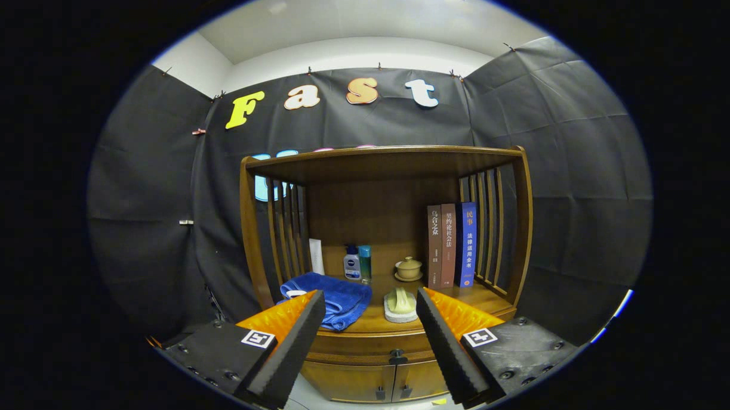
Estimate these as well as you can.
| Euclidean the surface at column 298, row 75–the surface at column 400, row 195 | 129.5 cm |
| nearest to cam (the pale brush|the surface at column 449, row 168) | the pale brush |
| blue towel in frame | yes |
| lidded cup pixel | column 409, row 268 |
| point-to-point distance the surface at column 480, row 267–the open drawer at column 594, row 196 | not in view |
